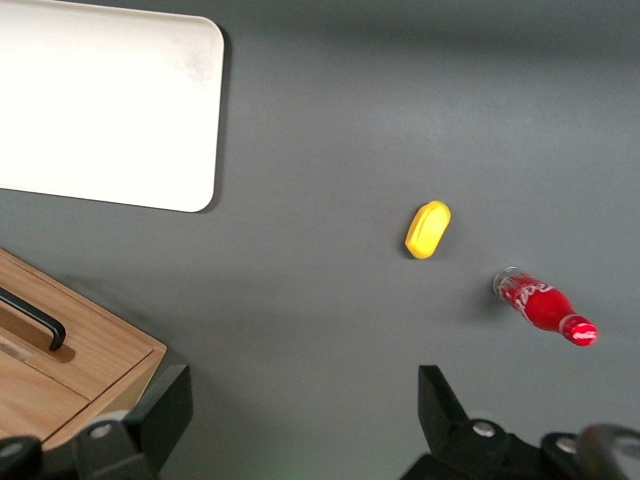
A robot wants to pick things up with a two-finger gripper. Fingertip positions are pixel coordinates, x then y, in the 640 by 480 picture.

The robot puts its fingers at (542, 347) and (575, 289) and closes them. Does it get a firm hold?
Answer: Yes

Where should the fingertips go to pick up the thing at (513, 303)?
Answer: [[544, 339], [591, 311]]

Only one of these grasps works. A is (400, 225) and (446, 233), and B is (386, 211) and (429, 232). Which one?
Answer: A

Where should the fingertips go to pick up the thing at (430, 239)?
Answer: [[403, 214], [446, 239]]

